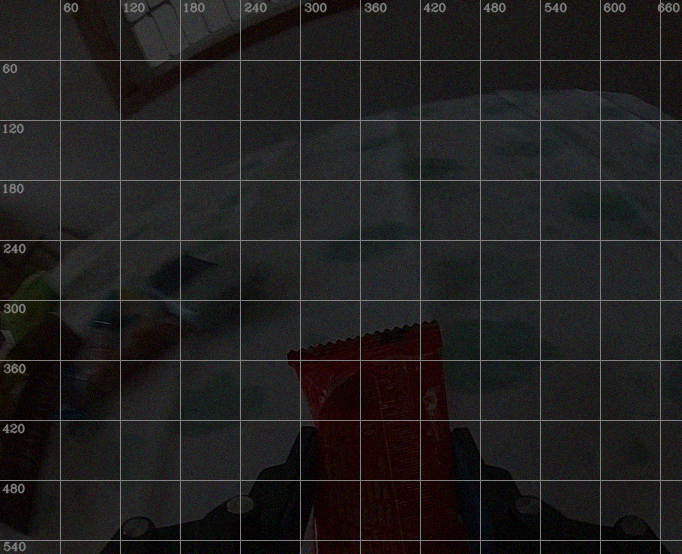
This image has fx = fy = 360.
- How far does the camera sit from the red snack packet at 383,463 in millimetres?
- 97 mm.
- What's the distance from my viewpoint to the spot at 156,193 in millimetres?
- 1374 mm.
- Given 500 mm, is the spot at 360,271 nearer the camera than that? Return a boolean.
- True
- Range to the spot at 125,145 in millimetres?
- 1235 mm.
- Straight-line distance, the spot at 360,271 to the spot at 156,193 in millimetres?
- 1433 mm.
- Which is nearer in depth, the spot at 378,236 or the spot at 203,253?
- The spot at 378,236.
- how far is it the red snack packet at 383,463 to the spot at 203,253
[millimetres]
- 310 mm.
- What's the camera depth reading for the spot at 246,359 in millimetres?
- 218 mm.
